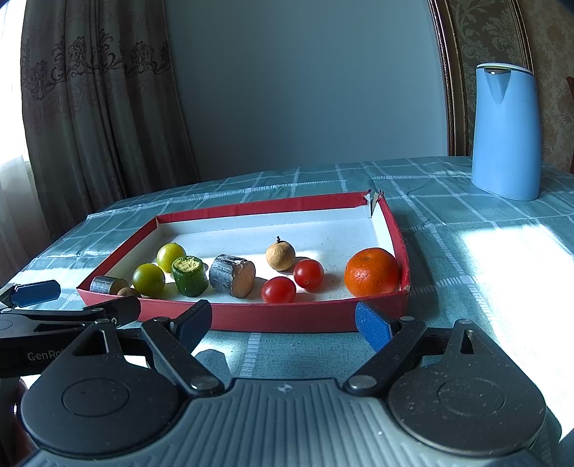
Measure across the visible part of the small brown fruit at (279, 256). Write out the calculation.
Actual size: about 2.9 cm
Edges: (271, 267), (290, 244)
Apparent size = sqrt((290 - 271)^2 + (267 - 244)^2) = 30 px
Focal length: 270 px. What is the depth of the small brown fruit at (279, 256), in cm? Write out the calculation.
Depth = focal length * actual size / apparent size = 270 * 2.9 / 30 = 26.1 cm
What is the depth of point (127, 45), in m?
0.850
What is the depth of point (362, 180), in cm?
48.0
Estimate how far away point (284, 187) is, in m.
0.499
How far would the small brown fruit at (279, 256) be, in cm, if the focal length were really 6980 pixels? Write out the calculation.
Depth = focal length * actual size / apparent size = 6980 * 2.9 / 30 = 674.7 cm
